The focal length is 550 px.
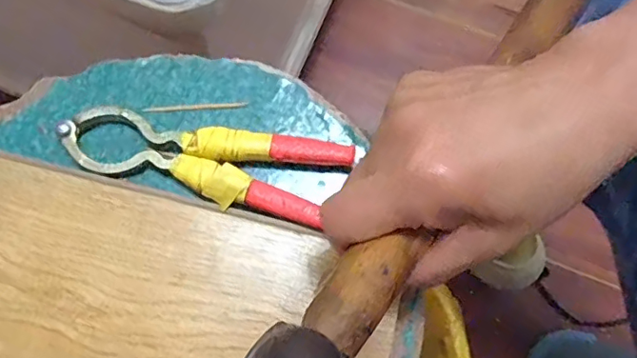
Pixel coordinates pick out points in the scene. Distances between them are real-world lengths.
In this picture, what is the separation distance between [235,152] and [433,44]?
634 mm

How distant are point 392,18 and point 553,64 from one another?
0.668 metres

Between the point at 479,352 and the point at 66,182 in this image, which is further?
the point at 479,352

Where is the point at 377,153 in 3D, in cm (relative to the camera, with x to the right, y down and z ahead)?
(2.3, -1.0, 21.7)

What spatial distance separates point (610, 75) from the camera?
204 mm

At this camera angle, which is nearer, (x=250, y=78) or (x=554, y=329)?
(x=250, y=78)

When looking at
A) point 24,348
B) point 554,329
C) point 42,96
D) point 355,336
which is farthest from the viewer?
point 554,329

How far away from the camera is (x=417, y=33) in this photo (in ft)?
2.806

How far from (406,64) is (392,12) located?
8.2 cm

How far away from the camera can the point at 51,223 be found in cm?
27.8

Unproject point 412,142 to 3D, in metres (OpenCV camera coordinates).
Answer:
(0.034, -0.013, 0.202)

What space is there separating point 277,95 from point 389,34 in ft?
1.882

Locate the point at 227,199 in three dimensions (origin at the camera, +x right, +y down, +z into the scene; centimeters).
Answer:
(-4.9, 1.1, 29.1)

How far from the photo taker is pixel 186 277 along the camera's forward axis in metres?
0.274

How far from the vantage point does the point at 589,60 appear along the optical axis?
0.211 meters

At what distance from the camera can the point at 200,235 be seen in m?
0.281

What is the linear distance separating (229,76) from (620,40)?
20.0 cm

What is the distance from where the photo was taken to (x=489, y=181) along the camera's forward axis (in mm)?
200

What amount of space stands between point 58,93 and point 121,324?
0.465ft

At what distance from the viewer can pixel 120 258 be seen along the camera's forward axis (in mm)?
276

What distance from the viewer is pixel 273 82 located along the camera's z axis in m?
0.323

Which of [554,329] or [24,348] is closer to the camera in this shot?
[24,348]

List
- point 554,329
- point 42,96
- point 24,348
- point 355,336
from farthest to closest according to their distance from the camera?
point 554,329
point 42,96
point 24,348
point 355,336
